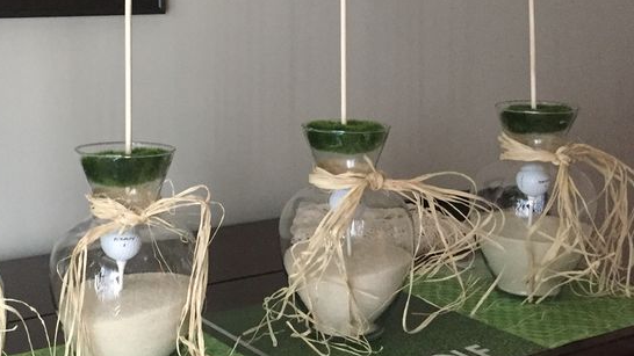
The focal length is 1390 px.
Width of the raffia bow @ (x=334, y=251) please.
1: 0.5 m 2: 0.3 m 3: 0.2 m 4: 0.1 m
2
